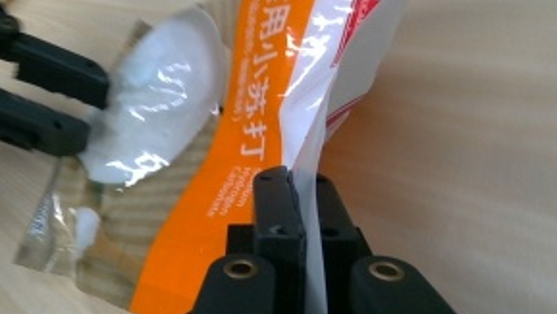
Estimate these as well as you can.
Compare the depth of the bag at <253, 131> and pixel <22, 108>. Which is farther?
Farther: pixel <22, 108>

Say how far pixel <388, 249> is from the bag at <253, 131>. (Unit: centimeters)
Around 6cm, point to point.

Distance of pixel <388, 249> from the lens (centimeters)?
It's 14cm away.

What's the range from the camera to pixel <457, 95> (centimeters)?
Around 16cm.

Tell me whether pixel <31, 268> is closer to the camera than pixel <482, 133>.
No.

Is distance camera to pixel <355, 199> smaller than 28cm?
Yes.

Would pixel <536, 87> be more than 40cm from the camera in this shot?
No.

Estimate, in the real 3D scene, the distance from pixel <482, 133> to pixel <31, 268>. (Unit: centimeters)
Roughly 20cm in a straight line.

